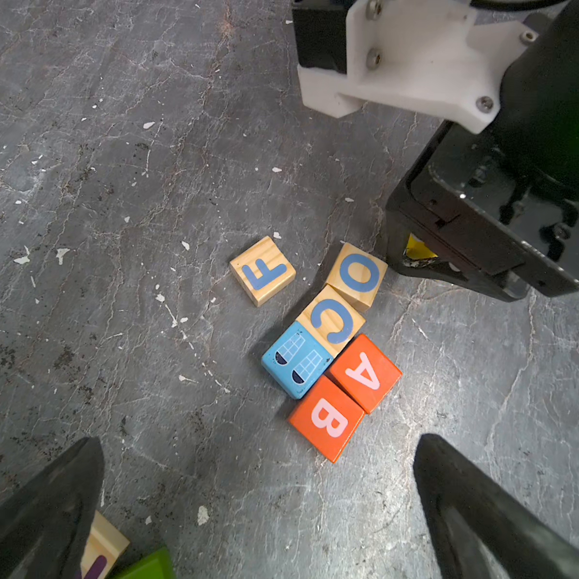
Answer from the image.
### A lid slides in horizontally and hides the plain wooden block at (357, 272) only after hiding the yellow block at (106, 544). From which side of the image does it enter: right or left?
left

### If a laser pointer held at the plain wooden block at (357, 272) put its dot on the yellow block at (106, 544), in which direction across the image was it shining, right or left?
left

